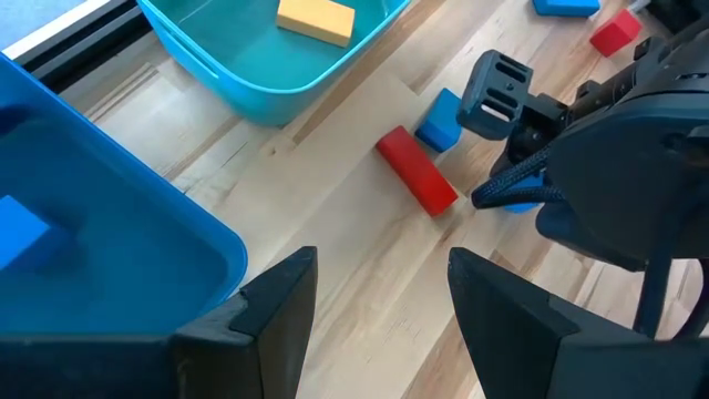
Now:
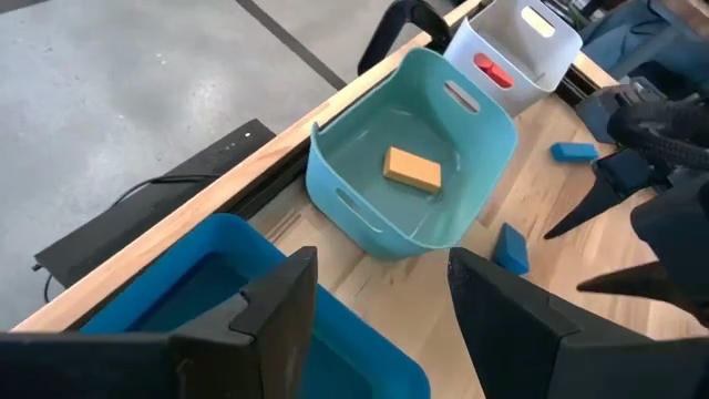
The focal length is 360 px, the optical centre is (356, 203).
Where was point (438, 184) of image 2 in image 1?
[347, 35]
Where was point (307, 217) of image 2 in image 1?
[165, 75]
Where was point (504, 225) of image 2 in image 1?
[442, 91]
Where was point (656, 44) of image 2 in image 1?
out of view
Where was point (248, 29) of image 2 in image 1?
out of view
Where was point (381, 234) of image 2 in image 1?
[220, 80]
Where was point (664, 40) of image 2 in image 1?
out of view
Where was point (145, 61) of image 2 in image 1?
out of view
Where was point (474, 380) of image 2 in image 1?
[368, 266]
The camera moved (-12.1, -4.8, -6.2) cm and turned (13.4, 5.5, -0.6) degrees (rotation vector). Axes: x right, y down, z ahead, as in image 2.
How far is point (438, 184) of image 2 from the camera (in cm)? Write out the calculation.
Match in image 1: (347, 35)
Lens distortion: small
With the camera's turn undone = (347, 35) rotated by (-13.4, -5.5, 0.6) degrees = (315, 128)
Disparity in x = 315 - 438 = -123 px
Pixels from centre = 315 - 356 = -41 px
Depth = (focal length * move right - pixels from centre * move ahead) / disparity = (360 * (-12.1) - (-41) * (-6.2)) / (-123) = (-4356 - 254.2) / (-123) = -4610.2 / (-123) = 37.5 cm
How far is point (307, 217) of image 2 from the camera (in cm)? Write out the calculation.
Match in image 1: (165, 75)
Lens distortion: small
With the camera's turn undone = (165, 75) rotated by (-13.4, -5.5, 0.6) degrees = (131, 158)
Disparity in x = 131 - 307 = -176 px
Pixels from centre = 131 - 356 = -225 px
Depth = (focal length * move right - pixels from centre * move ahead) / disparity = (360 * (-12.1) - (-225) * (-6.2)) / (-176) = (-4356 - 1395) / (-176) = -5751 / (-176) = 32.7 cm
